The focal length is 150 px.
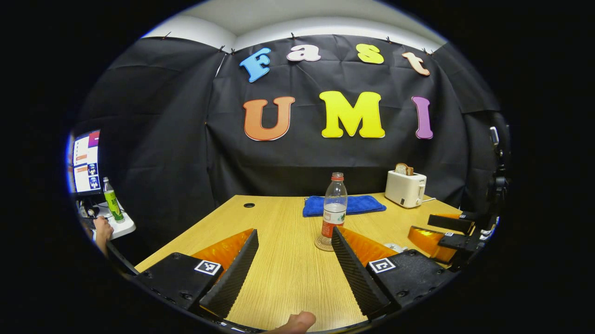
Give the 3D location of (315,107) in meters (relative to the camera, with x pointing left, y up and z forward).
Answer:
(-0.096, 0.365, 0.694)

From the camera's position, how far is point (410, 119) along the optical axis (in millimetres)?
587

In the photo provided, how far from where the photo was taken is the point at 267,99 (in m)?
0.74

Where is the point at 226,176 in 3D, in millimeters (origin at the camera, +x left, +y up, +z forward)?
(409, -45, 801)

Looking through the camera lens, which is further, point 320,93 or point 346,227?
point 320,93

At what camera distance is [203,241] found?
306 millimetres

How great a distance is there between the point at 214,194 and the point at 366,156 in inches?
34.44

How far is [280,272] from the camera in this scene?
236 mm

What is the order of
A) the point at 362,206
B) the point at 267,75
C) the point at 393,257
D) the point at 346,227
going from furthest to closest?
1. the point at 267,75
2. the point at 362,206
3. the point at 346,227
4. the point at 393,257

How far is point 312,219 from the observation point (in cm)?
49.3

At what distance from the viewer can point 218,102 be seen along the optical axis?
733mm

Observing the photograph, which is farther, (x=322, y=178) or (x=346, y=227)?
(x=322, y=178)

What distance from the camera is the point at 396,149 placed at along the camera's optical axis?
64.3 centimetres

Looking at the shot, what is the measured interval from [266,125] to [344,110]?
41.0cm

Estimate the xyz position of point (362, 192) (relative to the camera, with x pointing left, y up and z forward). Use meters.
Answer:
(-0.349, -0.134, 0.728)

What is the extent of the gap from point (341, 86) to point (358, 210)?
70.0 centimetres

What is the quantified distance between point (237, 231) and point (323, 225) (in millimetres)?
258

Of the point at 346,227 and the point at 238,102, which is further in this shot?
the point at 238,102

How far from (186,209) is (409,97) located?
4.676 feet

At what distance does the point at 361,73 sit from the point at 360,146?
0.51 m

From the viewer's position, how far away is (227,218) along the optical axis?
18.59 inches

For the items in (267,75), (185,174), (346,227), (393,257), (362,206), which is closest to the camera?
(393,257)

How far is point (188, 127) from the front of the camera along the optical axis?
2.031 ft
